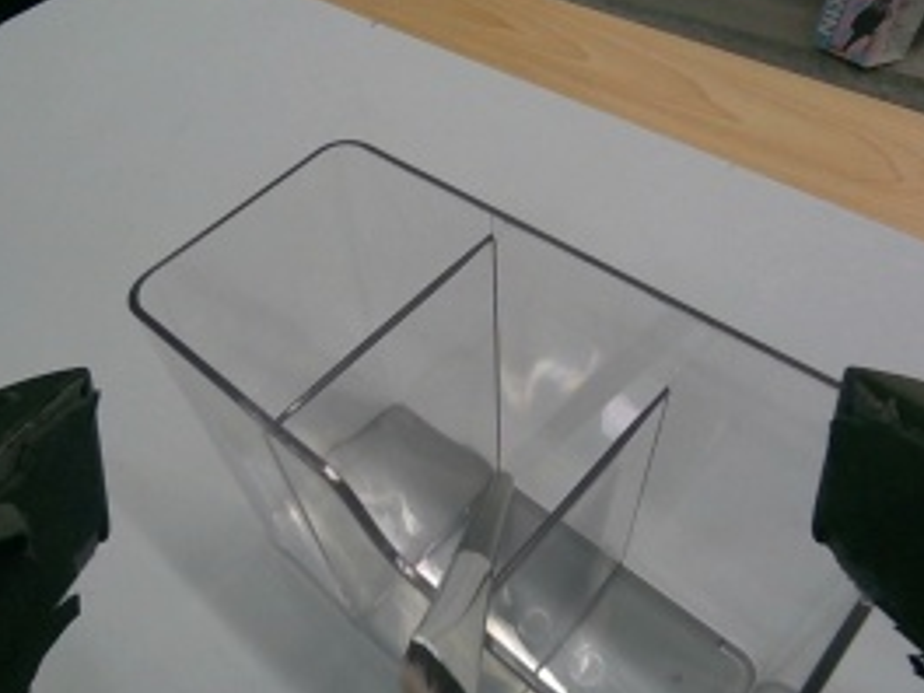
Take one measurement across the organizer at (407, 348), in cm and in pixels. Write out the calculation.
Physical size ≈ 12.8 cm
Opposite edges: (133, 306), (835, 663)
Apparent size = √((835 - 133)² + (663 - 306)²) = 788 px
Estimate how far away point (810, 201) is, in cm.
27.6
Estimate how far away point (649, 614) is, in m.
0.192
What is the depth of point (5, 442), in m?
0.072
